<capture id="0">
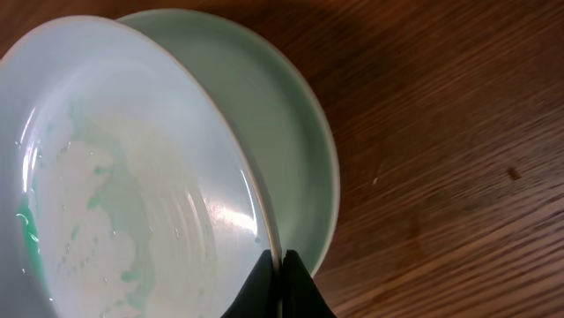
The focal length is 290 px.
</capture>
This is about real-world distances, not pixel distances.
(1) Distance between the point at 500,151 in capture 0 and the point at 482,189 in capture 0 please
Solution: 2.1 cm
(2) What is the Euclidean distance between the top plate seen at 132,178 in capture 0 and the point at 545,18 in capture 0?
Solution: They're about 19.7 cm apart.
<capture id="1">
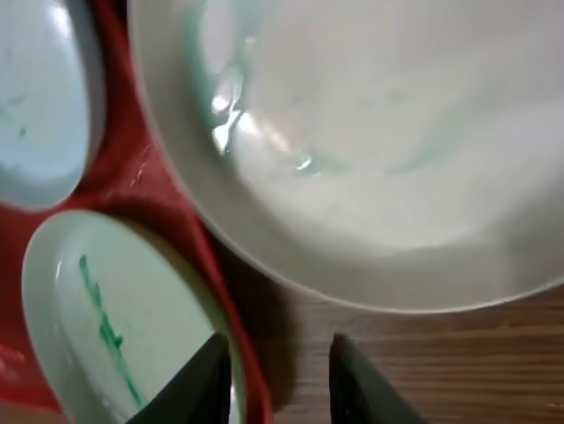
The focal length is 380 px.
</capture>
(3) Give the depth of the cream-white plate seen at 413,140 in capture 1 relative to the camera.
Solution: 13.4 cm from the camera.
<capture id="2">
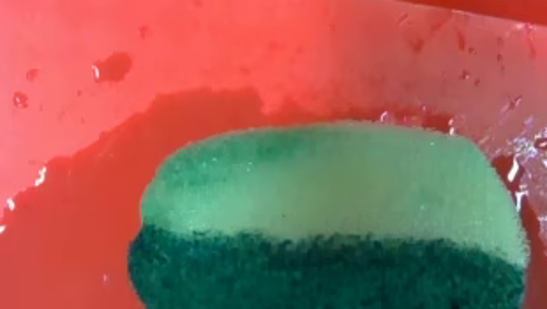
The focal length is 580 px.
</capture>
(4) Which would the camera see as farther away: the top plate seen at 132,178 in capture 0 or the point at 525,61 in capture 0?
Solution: The point at 525,61 in capture 0 is further away.
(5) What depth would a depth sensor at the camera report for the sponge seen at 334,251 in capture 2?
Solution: Close to 6.7 cm.
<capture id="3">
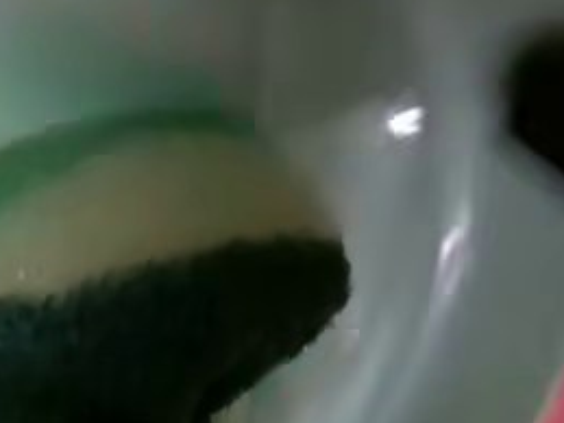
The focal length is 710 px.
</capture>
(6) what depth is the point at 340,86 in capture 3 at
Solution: Its depth is about 9.7 cm.
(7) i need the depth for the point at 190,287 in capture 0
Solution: About 11.4 cm.
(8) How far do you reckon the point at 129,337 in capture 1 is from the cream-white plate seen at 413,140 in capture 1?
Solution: Roughly 21.7 cm in a straight line.
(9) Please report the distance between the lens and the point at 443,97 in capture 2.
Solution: Its depth is about 24.3 cm.
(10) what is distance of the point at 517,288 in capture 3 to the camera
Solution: That's 14.3 cm.
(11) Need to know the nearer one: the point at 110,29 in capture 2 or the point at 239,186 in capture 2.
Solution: Should be the point at 239,186 in capture 2.
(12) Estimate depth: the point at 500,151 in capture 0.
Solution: Somewhere near 14.3 cm.
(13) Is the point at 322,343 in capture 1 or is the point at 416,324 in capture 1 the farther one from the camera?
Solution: The point at 322,343 in capture 1 is deeper.
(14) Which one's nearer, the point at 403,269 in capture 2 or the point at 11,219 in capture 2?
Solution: It looks like the point at 403,269 in capture 2 is nearer.
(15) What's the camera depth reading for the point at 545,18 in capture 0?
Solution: The camera is 13.3 cm from the point at 545,18 in capture 0.
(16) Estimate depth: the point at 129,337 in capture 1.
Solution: Roughly 25.1 cm from the viewpoint.
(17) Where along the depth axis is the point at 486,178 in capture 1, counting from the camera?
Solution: I'd estimate 12.7 cm.
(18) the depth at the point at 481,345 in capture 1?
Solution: Maybe 15.0 cm.
